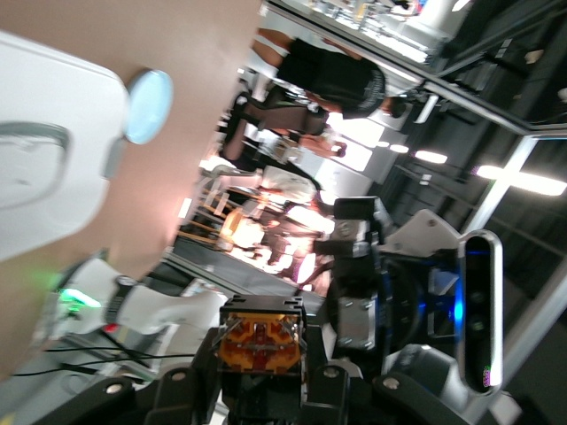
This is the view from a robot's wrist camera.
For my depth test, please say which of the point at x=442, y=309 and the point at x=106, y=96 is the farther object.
The point at x=106, y=96
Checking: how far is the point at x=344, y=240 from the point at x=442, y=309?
87mm
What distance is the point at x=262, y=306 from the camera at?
138mm
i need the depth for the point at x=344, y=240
209mm
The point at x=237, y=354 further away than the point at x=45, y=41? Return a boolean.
False
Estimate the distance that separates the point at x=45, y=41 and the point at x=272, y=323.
584mm
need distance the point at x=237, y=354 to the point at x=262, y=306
20mm
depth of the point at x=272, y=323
132mm
